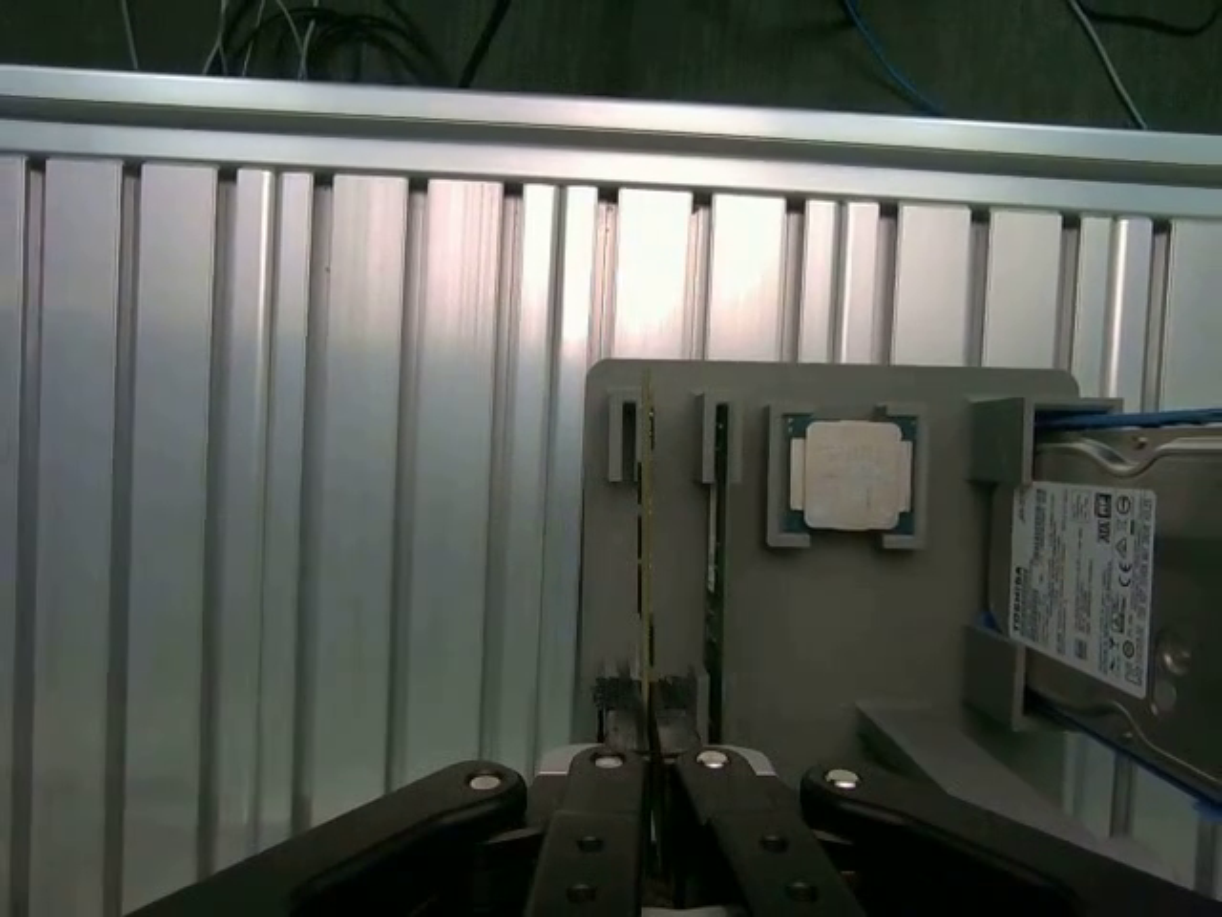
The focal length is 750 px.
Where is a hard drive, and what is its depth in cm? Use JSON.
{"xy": [1096, 572], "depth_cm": 24.1}
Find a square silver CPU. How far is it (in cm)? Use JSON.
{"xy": [852, 474], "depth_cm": 29.8}
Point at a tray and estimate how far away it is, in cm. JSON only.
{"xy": [841, 650], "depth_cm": 31.2}
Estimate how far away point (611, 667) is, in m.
0.307
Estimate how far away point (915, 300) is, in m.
0.319
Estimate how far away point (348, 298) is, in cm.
31.7
